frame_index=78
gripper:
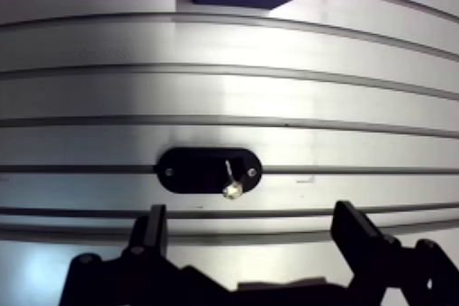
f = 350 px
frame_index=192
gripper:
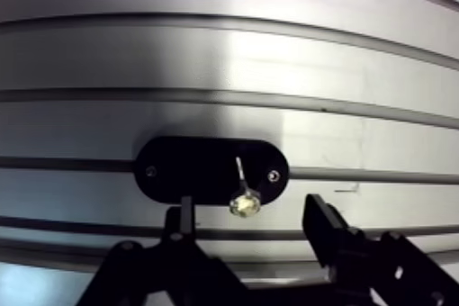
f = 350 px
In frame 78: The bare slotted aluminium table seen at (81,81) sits 12.4 inches from the camera.
